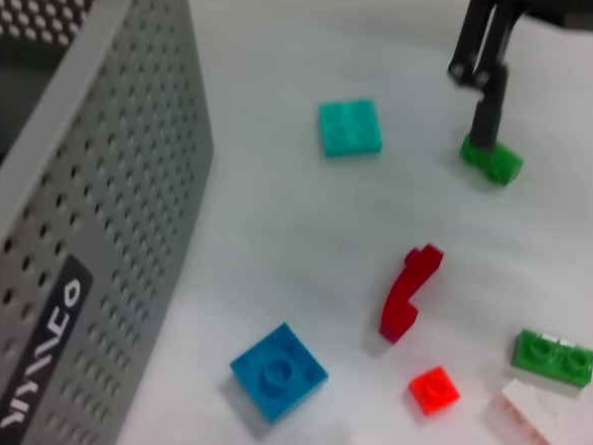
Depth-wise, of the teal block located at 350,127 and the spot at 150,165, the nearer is the spot at 150,165.
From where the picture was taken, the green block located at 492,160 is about 32.0 centimetres away.
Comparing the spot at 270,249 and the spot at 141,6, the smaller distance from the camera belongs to the spot at 141,6.
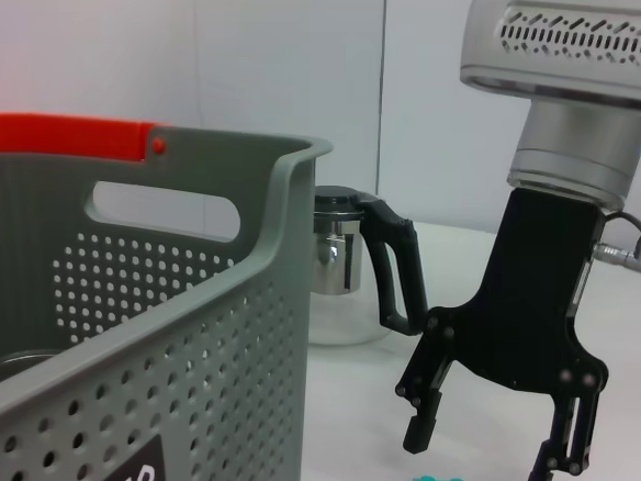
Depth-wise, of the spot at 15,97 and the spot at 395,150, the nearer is the spot at 15,97.
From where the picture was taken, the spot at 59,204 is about 41.3 centimetres away.
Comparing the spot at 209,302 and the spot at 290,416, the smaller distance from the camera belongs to the spot at 209,302.
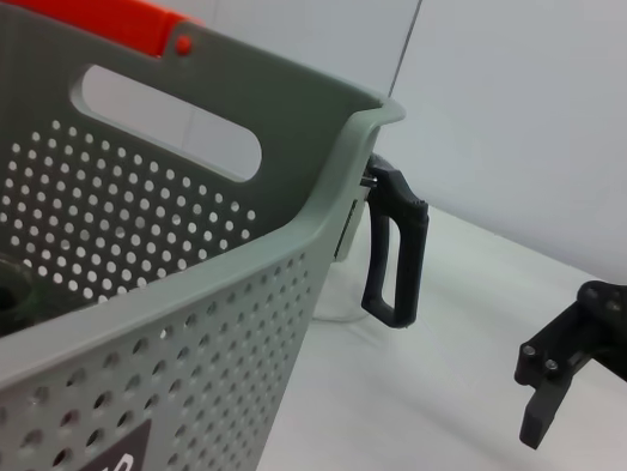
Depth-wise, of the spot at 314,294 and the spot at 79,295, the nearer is the spot at 314,294.
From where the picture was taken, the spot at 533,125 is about 83.5 centimetres away.
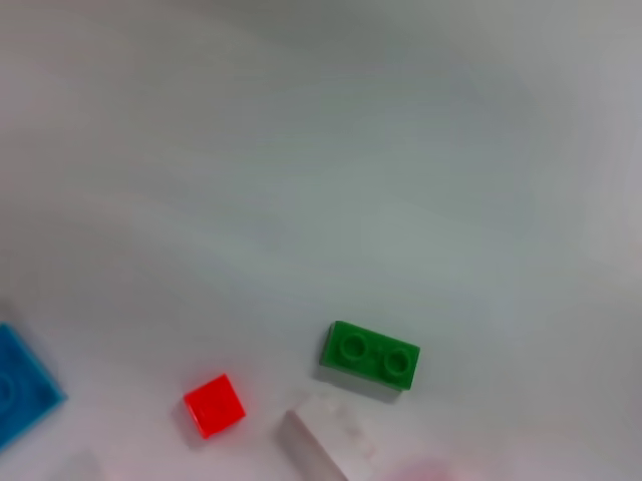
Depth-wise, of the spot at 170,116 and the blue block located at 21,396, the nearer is the blue block located at 21,396.
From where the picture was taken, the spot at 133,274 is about 21.4 centimetres away.
